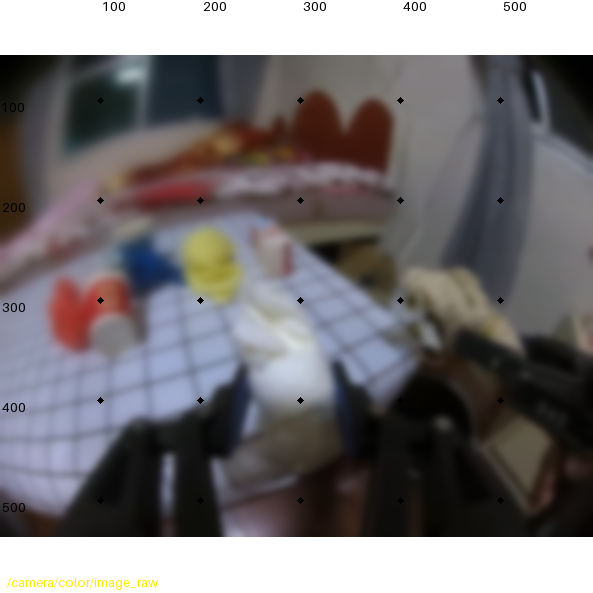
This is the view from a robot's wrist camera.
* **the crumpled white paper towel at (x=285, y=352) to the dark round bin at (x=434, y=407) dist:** 52.4 centimetres
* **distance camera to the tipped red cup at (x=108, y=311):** 16.3 centimetres
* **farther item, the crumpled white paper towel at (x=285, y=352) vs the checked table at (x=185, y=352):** the checked table
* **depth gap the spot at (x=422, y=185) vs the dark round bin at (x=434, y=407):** 34.0 centimetres
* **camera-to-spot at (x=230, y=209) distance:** 58.6 centimetres
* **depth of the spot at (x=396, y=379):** 19.0 centimetres
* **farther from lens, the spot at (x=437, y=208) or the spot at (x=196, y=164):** the spot at (x=196, y=164)
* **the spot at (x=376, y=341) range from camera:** 21.0 centimetres
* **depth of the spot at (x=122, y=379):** 16.4 centimetres
